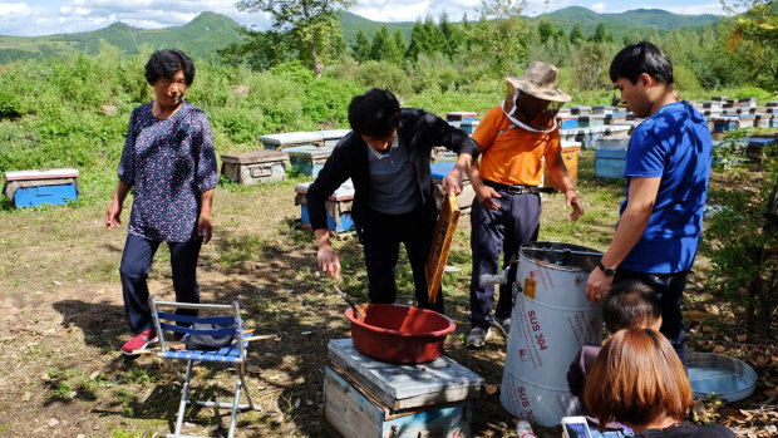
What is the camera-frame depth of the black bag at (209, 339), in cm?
340.4
